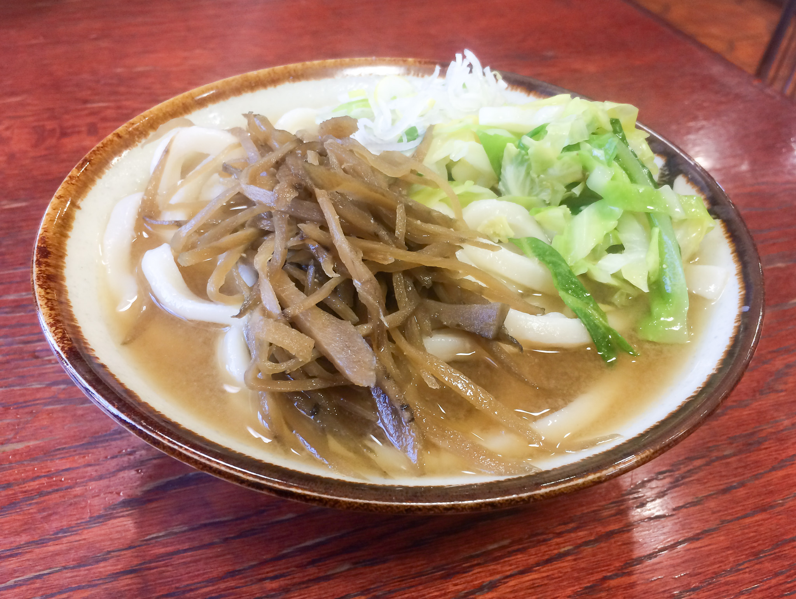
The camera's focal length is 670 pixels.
What's the camera depth reading for the green cabbage strip at (669, 267)? Round it. -> 22 cm.
I want to know how far the shredded burdock is from the camera. Round it. -> 18 cm.
Would you say the surface at (628, 381) lies more than 30 cm from where the camera is? True or false? -> False.
how far between the thick white noodle at (121, 251) and the miso broth at (403, 270)
Round it. -> 10 cm.
Which has more distance from the camera: the miso broth at (403, 270) or the thick white noodle at (121, 251)? -> The thick white noodle.
